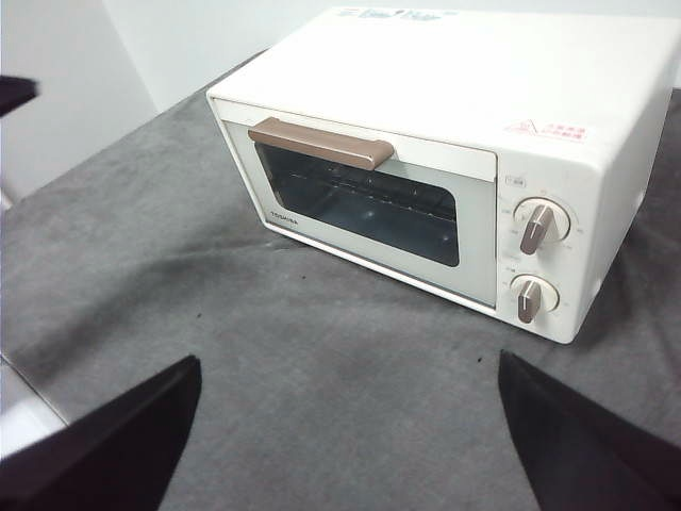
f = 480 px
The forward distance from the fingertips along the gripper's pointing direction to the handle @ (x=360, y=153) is 263 mm.
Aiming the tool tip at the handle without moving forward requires 8 mm right and 11 mm up.
